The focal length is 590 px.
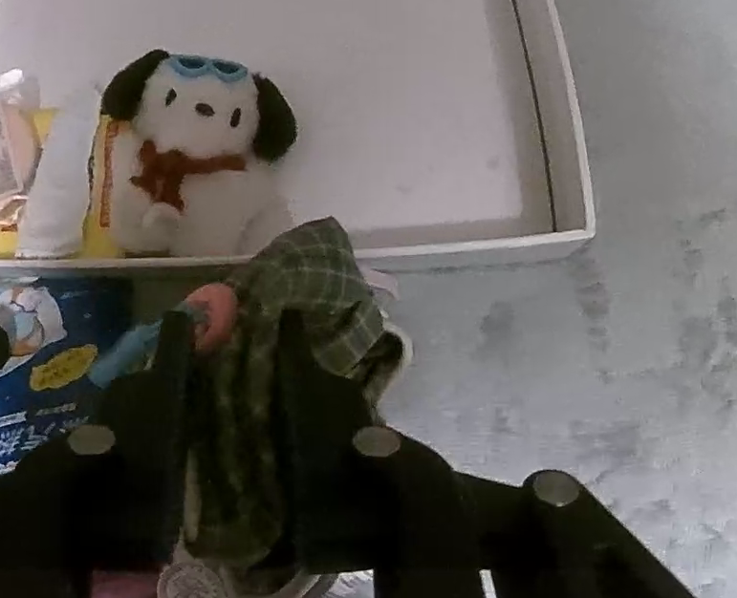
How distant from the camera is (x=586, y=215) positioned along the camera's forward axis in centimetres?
17.6

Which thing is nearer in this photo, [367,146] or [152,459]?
[152,459]

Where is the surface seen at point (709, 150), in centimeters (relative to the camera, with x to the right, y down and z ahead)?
(14.7, -5.2, 21.2)

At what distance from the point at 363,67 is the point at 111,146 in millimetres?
105

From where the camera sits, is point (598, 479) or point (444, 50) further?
point (444, 50)

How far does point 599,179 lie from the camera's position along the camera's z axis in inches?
8.44

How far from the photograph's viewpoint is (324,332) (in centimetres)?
12.9

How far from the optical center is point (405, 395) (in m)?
0.201

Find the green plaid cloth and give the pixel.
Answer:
(309,272)

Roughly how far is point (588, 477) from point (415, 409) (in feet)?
0.219

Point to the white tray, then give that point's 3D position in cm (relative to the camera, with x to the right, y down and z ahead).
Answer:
(550,50), at (6.9, -8.5, 19.3)

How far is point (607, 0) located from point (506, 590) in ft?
0.829

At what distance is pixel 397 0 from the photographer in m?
0.227

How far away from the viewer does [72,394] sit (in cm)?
17.4

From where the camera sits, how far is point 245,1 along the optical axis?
23.0 cm

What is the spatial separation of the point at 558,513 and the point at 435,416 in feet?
0.398

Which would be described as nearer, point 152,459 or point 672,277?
point 152,459

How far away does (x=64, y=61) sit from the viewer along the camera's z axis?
9.10 inches

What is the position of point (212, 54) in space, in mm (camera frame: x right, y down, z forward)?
(-64, -103, 227)
